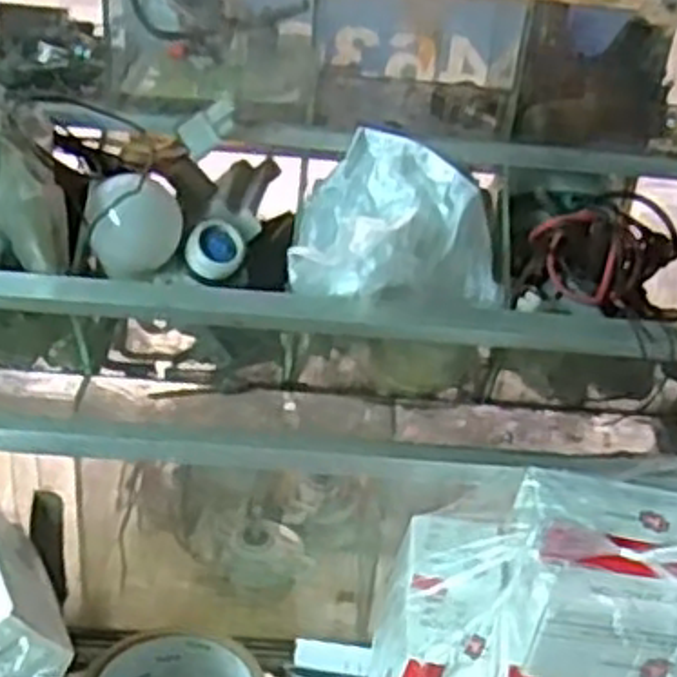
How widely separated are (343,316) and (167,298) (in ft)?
0.266

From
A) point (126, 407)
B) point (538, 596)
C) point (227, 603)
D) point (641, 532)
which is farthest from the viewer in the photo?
point (227, 603)

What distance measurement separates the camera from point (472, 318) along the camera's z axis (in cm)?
49.4

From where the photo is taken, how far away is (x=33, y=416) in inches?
19.82

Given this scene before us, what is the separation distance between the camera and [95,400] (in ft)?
1.709

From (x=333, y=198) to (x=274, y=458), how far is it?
12.8cm

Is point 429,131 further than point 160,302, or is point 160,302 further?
point 429,131

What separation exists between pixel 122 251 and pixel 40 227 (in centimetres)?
3.6

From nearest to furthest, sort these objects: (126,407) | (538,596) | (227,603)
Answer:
(538,596) < (126,407) < (227,603)

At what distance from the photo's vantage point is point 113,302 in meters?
0.488

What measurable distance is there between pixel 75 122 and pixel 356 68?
0.607 feet

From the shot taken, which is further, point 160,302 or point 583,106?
point 583,106

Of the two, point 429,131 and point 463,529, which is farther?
point 429,131

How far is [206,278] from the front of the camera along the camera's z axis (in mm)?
498

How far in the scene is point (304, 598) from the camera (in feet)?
1.969

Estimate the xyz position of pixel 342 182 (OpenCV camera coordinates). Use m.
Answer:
(0.002, -0.075, 0.513)

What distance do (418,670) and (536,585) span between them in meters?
0.064

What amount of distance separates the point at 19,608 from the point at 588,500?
25.2cm

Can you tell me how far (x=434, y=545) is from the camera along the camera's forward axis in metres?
0.493

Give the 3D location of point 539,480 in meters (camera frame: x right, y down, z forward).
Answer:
(0.094, 0.066, 0.487)

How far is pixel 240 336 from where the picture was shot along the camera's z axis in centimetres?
51.7

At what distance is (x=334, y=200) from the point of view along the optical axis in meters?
0.511

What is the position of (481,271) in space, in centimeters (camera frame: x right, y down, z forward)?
(6.8, -3.2, 50.2)
